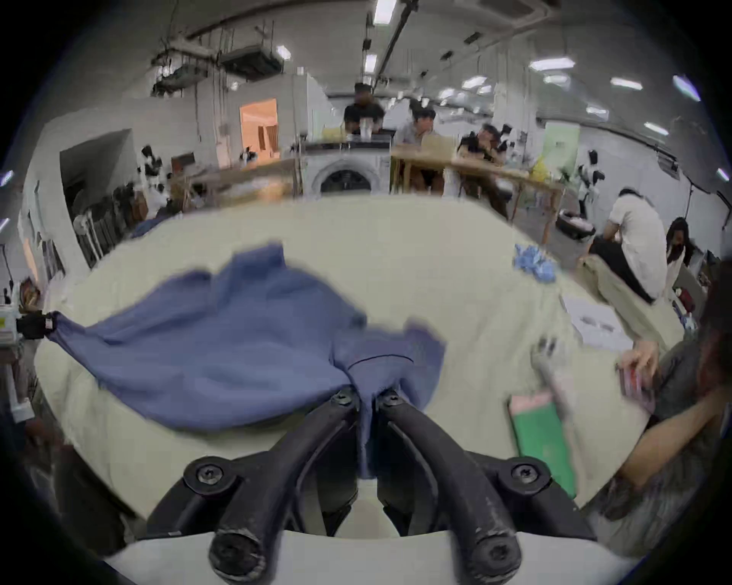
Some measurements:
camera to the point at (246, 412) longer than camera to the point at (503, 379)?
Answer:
no
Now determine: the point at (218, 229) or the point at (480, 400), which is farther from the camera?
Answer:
the point at (218, 229)
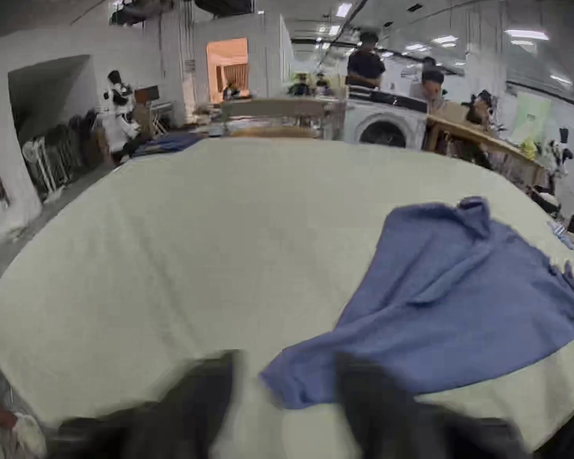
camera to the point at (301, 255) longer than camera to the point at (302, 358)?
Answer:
yes
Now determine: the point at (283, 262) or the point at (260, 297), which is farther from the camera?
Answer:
the point at (283, 262)
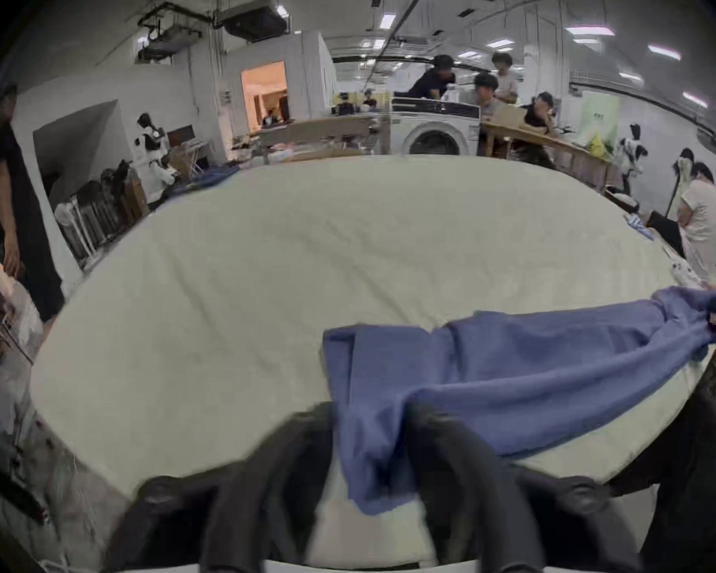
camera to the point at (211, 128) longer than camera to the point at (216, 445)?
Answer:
yes
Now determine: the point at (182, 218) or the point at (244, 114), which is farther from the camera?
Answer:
the point at (244, 114)
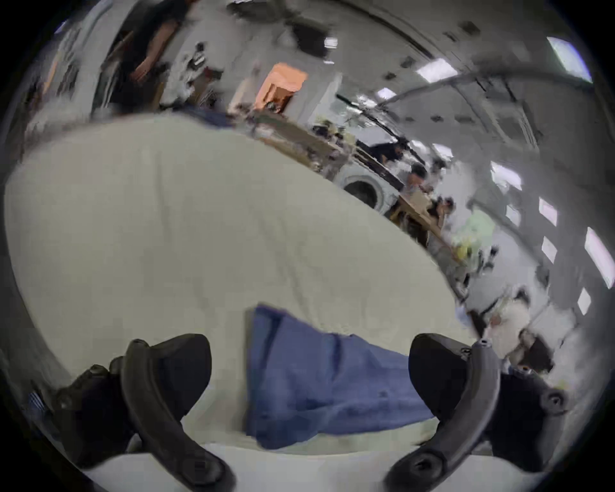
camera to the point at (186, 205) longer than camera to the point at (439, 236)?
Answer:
no
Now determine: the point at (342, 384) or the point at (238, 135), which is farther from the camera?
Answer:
the point at (238, 135)
